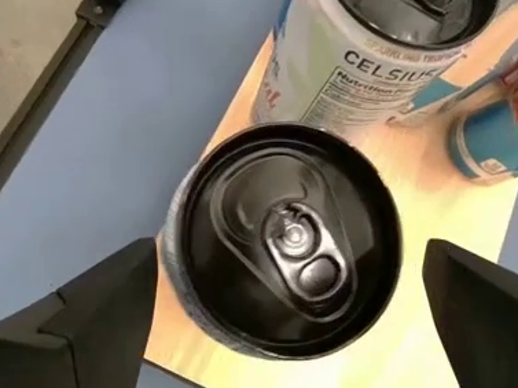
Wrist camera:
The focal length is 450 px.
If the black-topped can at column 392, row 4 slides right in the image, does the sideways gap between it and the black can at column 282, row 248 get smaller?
No
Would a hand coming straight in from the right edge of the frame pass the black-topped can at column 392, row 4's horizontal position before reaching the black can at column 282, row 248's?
Yes
